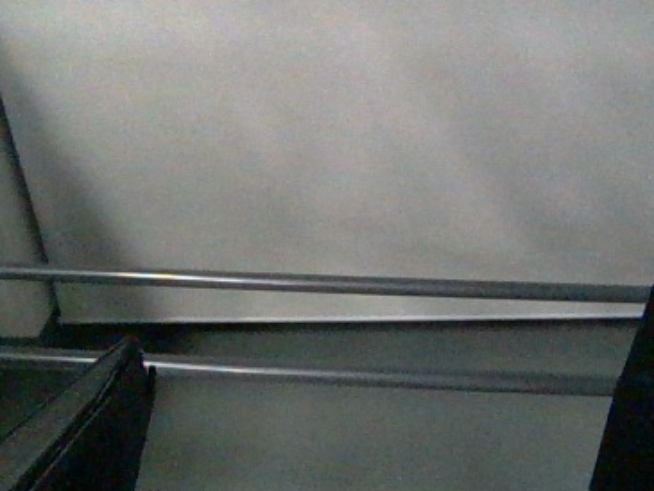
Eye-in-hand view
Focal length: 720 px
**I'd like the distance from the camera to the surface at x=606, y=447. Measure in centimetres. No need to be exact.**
About 77 cm from the camera.

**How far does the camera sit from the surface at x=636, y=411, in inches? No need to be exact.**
Somewhere near 29 in.

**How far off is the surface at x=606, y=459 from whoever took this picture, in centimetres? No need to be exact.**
I'd estimate 78 cm.

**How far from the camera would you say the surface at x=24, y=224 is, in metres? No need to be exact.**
1.66 m or so.

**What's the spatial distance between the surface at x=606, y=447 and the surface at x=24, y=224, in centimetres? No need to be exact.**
Approximately 136 cm.

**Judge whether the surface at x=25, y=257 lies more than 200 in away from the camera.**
No.

